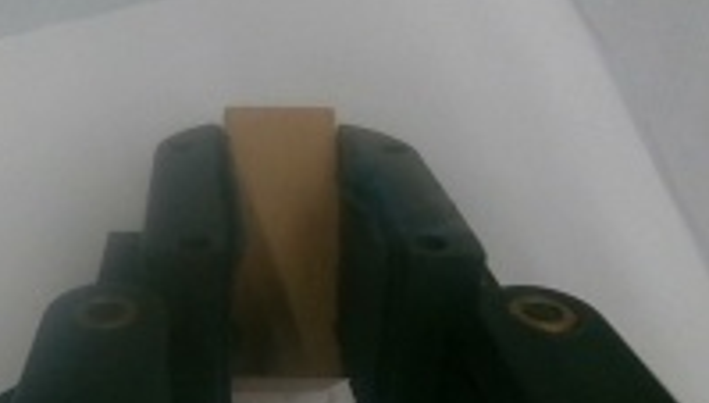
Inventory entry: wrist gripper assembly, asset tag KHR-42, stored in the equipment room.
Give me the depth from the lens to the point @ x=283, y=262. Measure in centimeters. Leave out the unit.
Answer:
9.5
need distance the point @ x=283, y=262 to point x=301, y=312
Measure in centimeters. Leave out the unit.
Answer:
0.6
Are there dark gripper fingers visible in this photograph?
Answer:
Yes, dark gripper fingers are visible.
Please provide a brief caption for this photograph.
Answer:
Wooden block between dark gripper jaws
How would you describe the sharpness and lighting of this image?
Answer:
Blurry and dimly lit
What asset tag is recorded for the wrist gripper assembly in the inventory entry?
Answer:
The recorded asset tag is KHR-42.
